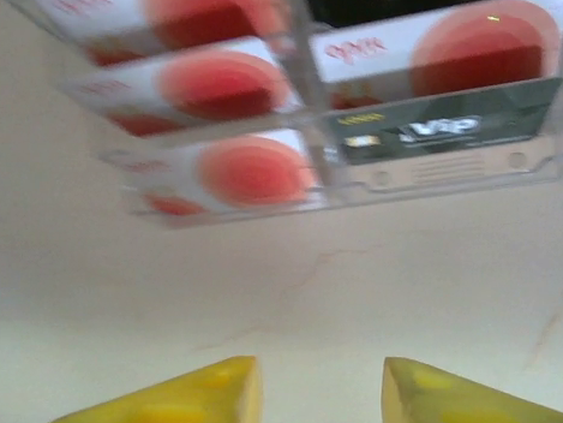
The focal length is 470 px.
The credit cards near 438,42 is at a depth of 161 mm.
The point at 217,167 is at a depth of 211 mm.
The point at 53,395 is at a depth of 269 mm.
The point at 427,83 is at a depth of 176 mm.
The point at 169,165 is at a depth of 212 mm.
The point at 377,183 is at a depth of 225 mm.
